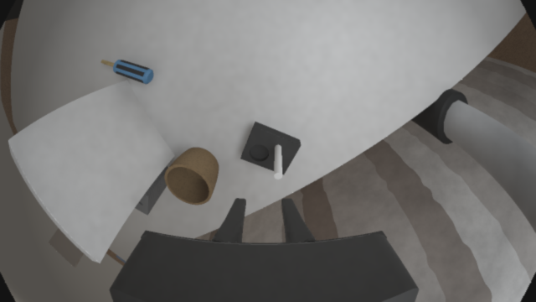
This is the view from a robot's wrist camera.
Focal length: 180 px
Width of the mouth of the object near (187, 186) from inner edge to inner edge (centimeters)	6.0
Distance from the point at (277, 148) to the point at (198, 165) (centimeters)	9.6
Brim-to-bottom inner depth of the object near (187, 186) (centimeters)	4.7
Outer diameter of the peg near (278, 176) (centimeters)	0.8
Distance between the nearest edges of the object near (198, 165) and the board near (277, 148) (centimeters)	3.7
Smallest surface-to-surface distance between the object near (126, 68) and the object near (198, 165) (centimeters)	10.5
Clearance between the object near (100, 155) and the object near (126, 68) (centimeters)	0.8
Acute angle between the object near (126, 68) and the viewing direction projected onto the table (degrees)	71
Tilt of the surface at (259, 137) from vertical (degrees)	90
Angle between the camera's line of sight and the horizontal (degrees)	60
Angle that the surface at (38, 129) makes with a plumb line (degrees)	0
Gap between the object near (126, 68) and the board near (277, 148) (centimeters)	14.7
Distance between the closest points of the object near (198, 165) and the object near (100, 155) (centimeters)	0.9
